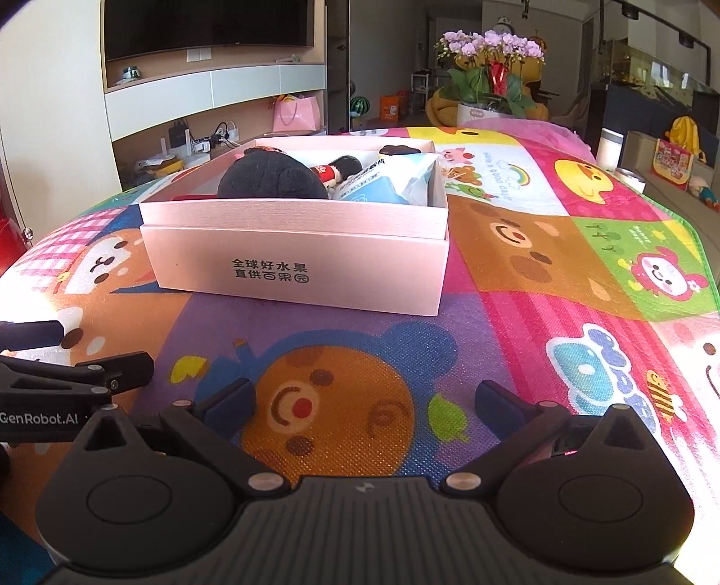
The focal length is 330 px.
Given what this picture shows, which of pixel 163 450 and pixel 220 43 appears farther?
pixel 220 43

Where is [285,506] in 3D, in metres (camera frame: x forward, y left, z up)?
(0.049, 0.014, -0.035)

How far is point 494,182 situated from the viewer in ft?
1.381

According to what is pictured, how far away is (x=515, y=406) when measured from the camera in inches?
3.79

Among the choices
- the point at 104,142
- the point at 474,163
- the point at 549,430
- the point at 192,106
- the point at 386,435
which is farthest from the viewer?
the point at 192,106

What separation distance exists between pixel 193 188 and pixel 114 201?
11.25 inches

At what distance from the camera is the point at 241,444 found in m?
0.129

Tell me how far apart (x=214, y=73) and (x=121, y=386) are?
1629mm

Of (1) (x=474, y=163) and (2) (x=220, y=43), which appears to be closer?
(1) (x=474, y=163)

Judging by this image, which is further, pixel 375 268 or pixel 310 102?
pixel 310 102

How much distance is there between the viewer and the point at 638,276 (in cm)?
28.6

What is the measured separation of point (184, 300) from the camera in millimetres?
206

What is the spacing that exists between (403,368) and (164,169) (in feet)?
4.927

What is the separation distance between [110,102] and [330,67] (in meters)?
1.821

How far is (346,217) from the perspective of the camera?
6.49 inches

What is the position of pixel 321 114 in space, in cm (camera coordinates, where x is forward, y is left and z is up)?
(210.7, 31.5, 134.1)

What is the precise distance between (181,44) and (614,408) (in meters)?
1.778

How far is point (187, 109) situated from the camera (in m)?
1.133

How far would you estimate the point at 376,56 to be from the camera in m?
3.243

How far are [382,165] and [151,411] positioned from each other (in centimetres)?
20.8

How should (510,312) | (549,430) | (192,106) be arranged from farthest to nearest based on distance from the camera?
(192,106)
(510,312)
(549,430)

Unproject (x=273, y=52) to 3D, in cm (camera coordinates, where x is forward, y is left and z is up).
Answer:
(161.4, 57.7, 157.1)

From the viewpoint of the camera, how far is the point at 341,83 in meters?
2.249
